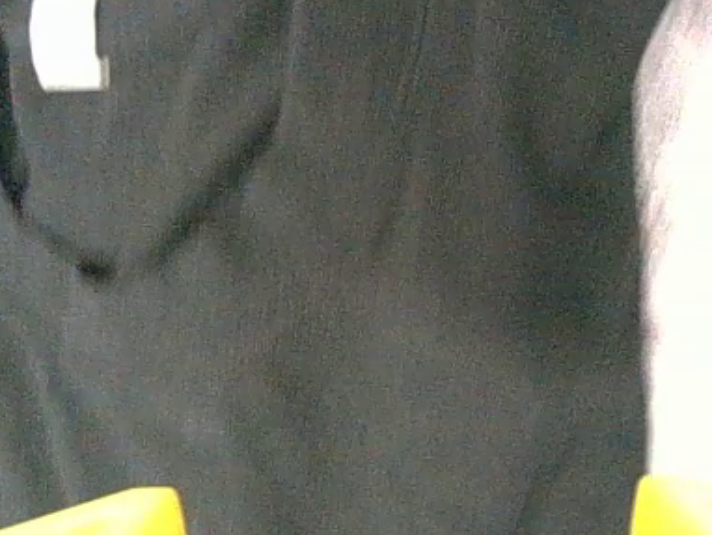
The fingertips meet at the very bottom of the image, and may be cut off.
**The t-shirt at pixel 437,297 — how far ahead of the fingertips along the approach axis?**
70mm.

